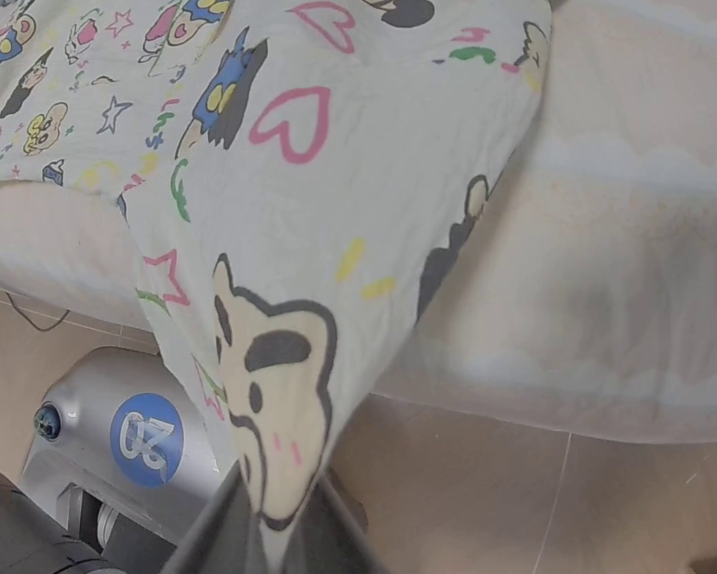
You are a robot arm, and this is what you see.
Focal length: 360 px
**Tell me how far into the scene pixel [522, 244] sits, measured from the camera. Measure in cm. Return JSON.**
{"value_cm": 11.4}

**Tell me how far into the scene pixel [576, 226] sits, measured from the camera. Measure in cm. Return JSON.**
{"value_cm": 11.1}

**Tell me how far into the scene pixel [373, 23] sits, measured from the camera. Measure in cm. Return JSON.**
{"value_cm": 10.2}

**Tell me how far into the scene pixel [453, 494] sits, measured from the camera. Measure in cm. Return JSON.**
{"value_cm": 48.7}

**Tell me how far into the scene pixel [114, 223] sits, measured from the camera. Measure in cm. Return JSON.**
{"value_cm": 14.5}

**Tell me how far into the scene pixel [191, 424] sits, measured from the camera. Measure in cm. Return JSON.**
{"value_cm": 29.9}

**From the camera, how far is pixel [43, 120] (cm)? Return JSON.**
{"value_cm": 15.3}

